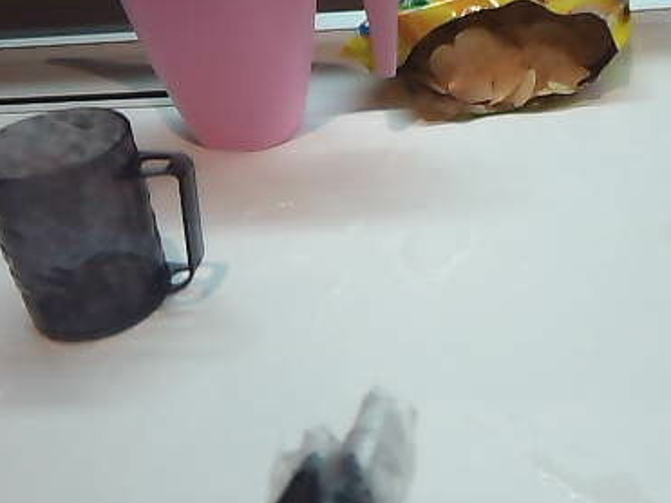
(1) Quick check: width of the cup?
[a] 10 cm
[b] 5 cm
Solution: a
